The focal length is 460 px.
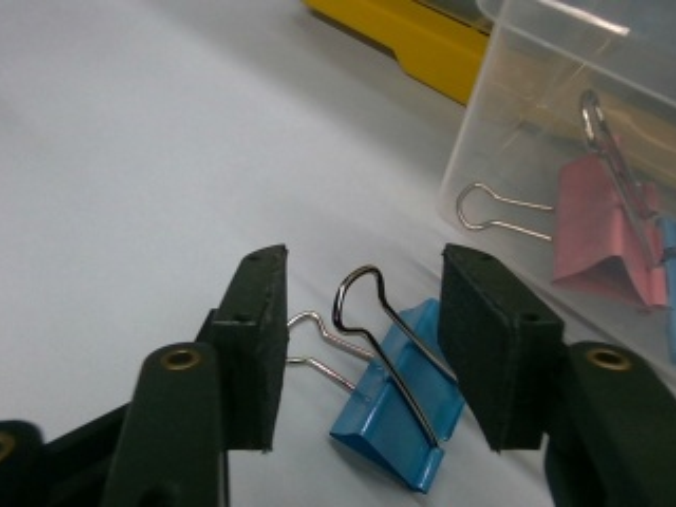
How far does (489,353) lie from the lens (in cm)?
7.6

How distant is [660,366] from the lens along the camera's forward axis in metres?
0.139

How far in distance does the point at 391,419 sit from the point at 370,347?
0.029 m

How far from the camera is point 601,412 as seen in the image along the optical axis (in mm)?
56

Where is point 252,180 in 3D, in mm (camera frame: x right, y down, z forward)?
(-32, -27, 171)

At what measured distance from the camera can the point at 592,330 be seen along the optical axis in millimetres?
142

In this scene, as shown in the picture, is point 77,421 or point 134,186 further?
point 134,186

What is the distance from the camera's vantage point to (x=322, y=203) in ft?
0.546

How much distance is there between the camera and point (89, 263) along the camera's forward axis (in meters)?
0.147

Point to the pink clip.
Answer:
(607, 237)

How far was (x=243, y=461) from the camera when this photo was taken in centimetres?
11.8

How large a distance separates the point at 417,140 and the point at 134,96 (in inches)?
4.79

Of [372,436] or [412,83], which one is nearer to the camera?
[372,436]

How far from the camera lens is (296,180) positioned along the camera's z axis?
172mm

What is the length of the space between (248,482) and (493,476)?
6.3 cm

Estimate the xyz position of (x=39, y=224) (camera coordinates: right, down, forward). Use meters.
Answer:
(-0.103, -0.010, 0.155)

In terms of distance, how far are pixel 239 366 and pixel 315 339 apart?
6.7 centimetres

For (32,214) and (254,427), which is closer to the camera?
(254,427)
